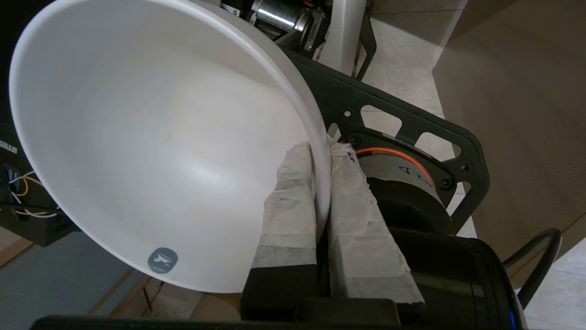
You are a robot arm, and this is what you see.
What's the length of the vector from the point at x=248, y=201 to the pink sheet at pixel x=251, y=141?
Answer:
I can't find the pink sheet in this picture.
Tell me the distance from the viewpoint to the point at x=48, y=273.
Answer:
~1403 mm
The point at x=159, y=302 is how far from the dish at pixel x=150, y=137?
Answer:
~2165 mm
